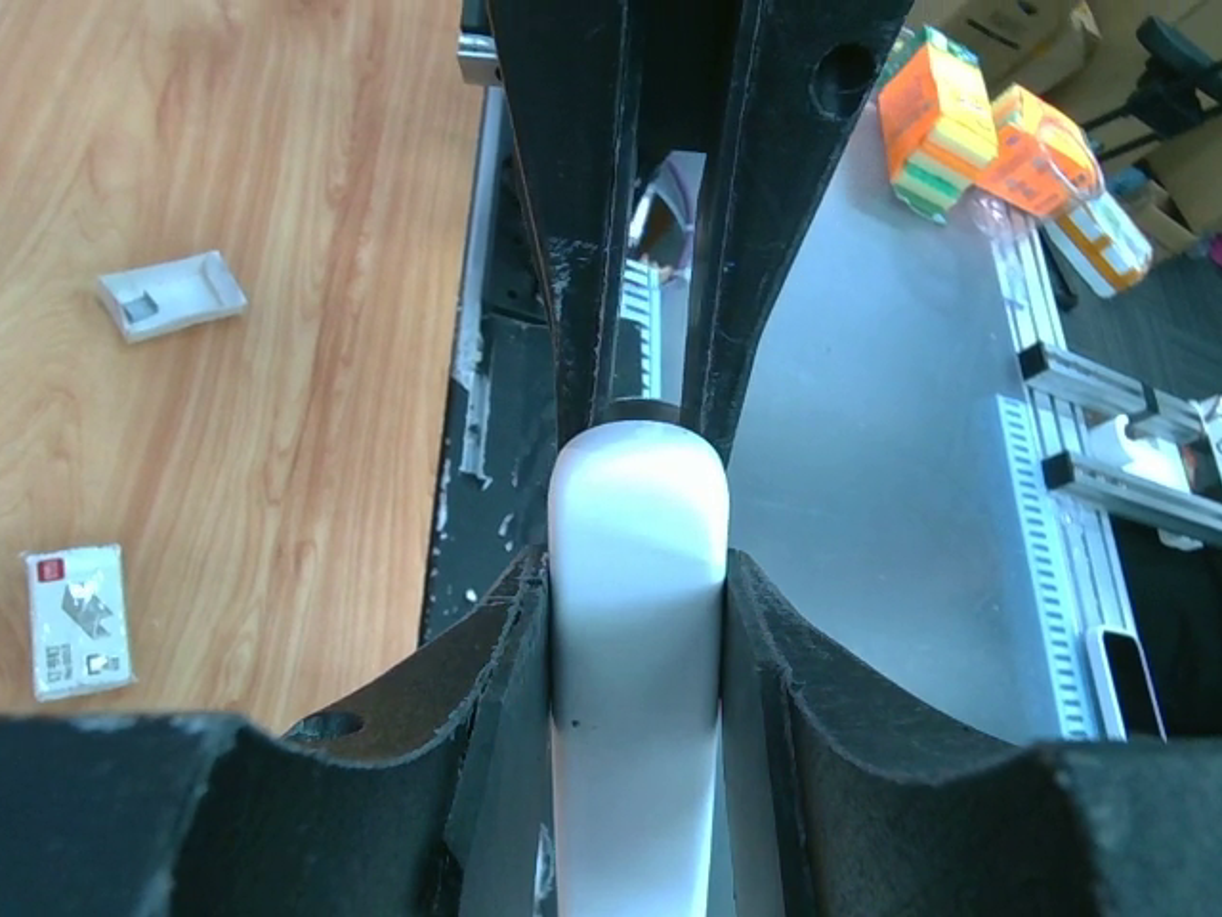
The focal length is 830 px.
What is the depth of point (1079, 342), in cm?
270.0
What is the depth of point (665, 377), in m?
0.524
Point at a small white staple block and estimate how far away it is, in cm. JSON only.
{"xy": [163, 297], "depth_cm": 38.3}
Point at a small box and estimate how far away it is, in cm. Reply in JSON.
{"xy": [77, 591], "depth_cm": 31.2}
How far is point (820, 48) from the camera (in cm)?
10.4
